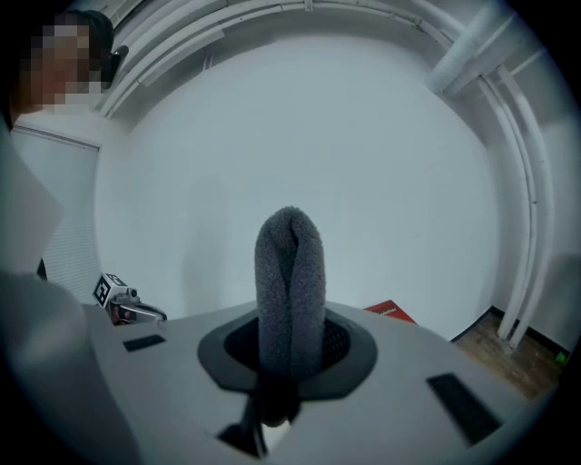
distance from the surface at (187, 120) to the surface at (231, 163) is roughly 53cm
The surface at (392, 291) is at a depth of 55cm.
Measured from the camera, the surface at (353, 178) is 55cm away.
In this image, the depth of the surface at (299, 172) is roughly 57cm.
